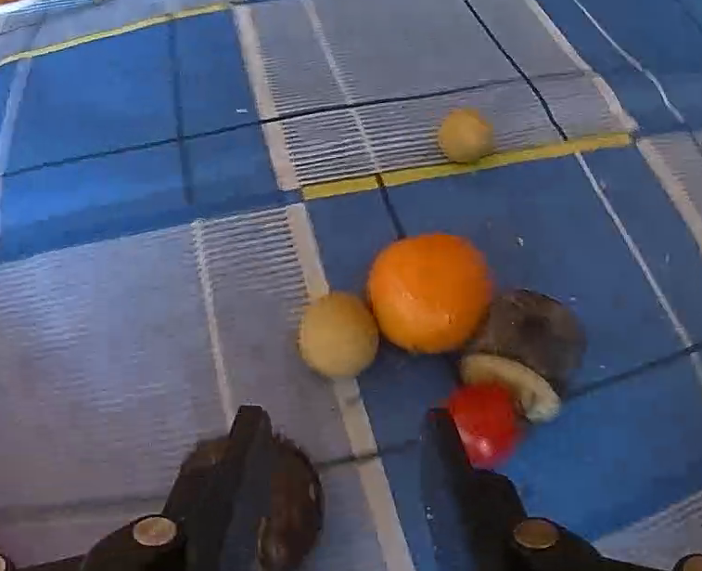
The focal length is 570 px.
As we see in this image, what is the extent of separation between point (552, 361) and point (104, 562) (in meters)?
0.133

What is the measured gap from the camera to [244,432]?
0.364 ft

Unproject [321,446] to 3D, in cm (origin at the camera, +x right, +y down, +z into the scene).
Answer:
(-0.9, 5.2, 17.9)

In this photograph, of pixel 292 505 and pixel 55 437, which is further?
pixel 55 437

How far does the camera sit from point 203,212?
225mm

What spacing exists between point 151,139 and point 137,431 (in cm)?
13.6

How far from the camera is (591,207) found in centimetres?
23.1

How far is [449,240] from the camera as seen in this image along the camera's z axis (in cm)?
18.0

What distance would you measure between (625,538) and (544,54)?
0.806 ft

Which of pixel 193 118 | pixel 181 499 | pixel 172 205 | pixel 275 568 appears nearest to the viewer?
pixel 181 499

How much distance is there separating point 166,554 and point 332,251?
0.154 meters

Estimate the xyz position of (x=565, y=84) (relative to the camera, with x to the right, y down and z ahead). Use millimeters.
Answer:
(113, -104, 271)

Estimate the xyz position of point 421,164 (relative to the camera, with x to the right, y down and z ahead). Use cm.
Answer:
(3.0, -5.2, 24.1)

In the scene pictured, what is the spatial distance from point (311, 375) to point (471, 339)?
0.055 m

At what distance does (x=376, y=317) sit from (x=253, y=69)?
0.161m

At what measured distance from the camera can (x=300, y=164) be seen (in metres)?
0.239

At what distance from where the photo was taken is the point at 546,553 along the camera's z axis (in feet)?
0.238

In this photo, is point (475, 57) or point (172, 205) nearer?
point (172, 205)

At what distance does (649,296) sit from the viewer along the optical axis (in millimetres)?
209

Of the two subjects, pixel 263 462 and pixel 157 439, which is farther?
pixel 157 439

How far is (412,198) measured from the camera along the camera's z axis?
232mm

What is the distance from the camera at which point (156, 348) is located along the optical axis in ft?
0.636

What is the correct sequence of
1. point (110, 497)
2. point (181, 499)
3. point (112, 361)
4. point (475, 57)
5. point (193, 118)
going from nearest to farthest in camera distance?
point (181, 499) < point (110, 497) < point (112, 361) < point (193, 118) < point (475, 57)
